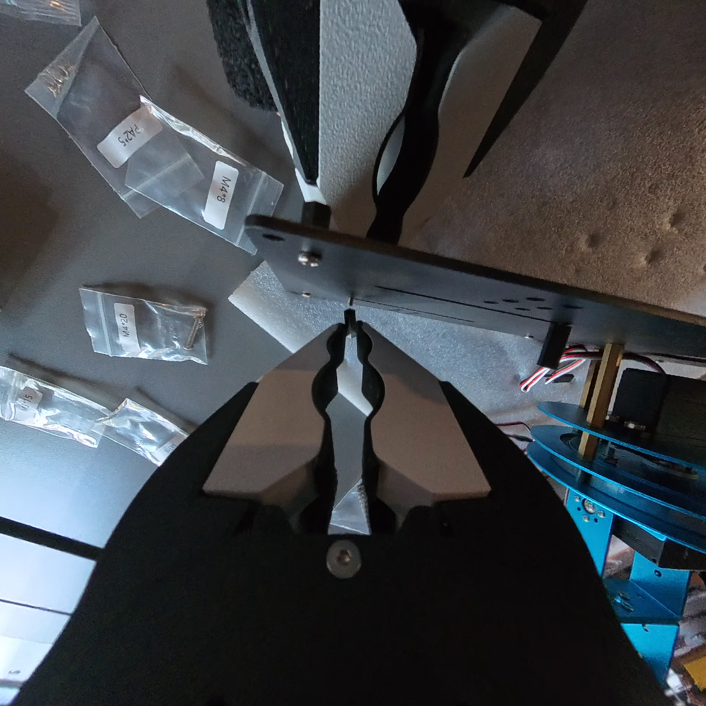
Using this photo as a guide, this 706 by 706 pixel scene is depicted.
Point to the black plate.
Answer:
(458, 282)

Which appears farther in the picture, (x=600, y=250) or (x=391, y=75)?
(x=600, y=250)

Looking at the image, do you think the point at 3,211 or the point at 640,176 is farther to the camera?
the point at 640,176

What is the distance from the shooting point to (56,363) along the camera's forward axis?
0.578ft

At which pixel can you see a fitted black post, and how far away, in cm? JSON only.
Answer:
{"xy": [554, 345], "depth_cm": 10.1}

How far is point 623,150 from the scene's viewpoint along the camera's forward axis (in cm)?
16.3

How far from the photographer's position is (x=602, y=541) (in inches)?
5.93

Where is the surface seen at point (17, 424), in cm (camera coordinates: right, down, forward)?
(-21.6, 4.6, 19.1)

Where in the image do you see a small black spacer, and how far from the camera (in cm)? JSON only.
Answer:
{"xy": [349, 323], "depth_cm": 13.8}

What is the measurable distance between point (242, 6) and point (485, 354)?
0.681 feet

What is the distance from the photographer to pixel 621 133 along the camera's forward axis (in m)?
0.159

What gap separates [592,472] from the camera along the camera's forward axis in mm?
129

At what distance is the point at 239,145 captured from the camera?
0.461 feet

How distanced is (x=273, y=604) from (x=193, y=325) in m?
0.163

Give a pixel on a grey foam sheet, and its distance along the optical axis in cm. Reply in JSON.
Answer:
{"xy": [420, 343], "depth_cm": 20.3}

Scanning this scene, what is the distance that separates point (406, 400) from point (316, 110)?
0.078 m

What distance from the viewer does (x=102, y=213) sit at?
0.145 metres

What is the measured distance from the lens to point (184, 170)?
140 millimetres

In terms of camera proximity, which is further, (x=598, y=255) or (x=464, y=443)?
(x=598, y=255)

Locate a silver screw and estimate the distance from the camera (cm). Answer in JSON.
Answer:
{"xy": [309, 257], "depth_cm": 6.0}

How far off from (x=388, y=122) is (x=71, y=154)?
0.486 feet

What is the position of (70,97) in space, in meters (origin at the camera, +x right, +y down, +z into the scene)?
(-0.118, -0.107, 0.124)
